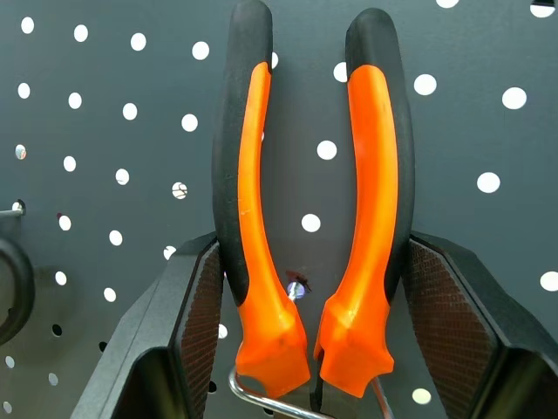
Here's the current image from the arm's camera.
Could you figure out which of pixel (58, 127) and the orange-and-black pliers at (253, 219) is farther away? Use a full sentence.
Given pixel (58, 127) and the orange-and-black pliers at (253, 219), the farther one from the lens is pixel (58, 127).

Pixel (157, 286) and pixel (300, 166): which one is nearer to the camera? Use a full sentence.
Pixel (157, 286) and pixel (300, 166) differ in depth, and the closer of them is pixel (157, 286).

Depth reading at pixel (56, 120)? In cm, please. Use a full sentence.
From where the picture was taken, pixel (56, 120) is about 13.7 centimetres away.

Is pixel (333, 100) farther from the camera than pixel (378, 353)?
Yep.

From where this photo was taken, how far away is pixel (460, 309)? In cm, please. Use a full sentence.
The camera sees pixel (460, 309) at a depth of 6.8 centimetres.

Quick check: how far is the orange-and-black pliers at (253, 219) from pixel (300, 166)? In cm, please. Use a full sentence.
The vector from the orange-and-black pliers at (253, 219) to pixel (300, 166) has a length of 3.4 centimetres.

